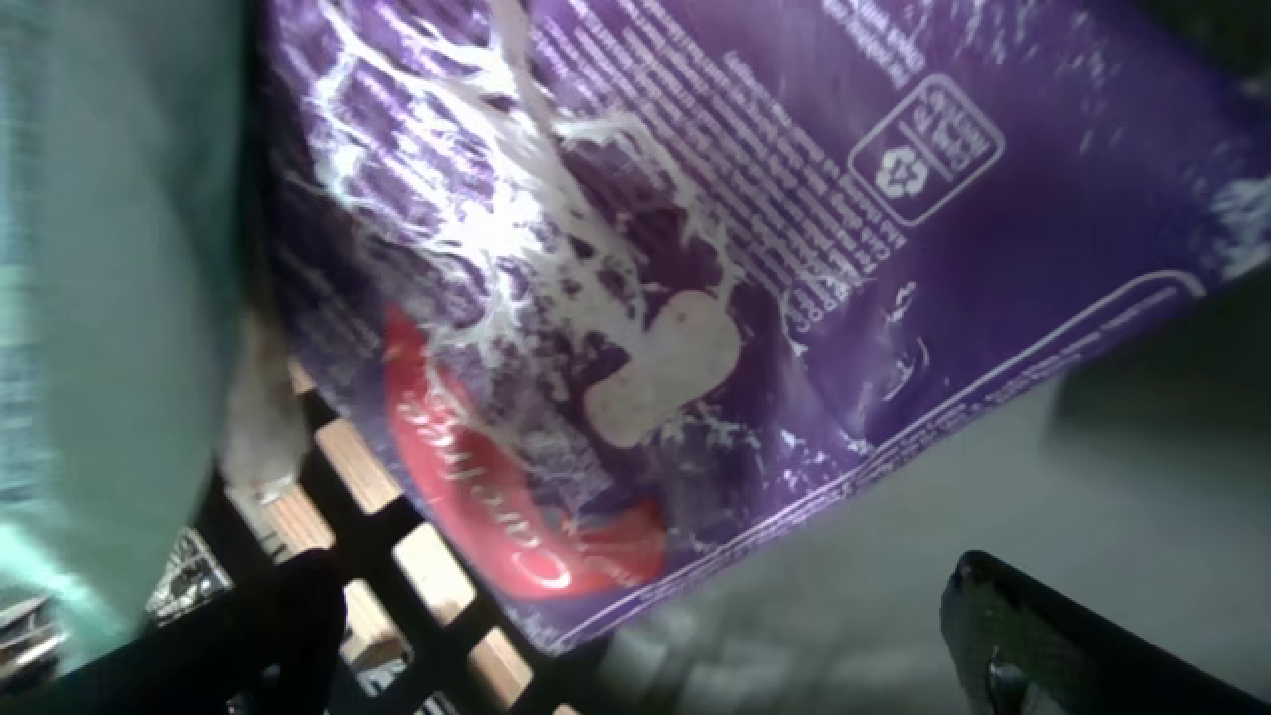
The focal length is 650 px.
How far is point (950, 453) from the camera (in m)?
0.13
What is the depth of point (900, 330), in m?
0.07
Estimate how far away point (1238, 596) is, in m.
0.12
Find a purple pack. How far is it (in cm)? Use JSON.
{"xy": [704, 239], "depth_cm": 7.0}
